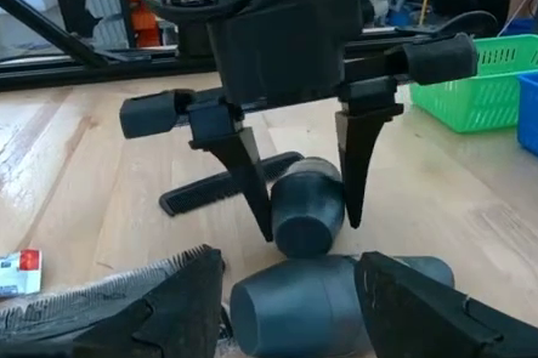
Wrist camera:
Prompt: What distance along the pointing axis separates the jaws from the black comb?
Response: Approx. 18.9 centimetres.

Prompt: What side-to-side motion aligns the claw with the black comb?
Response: That's 3.7 centimetres to the left.

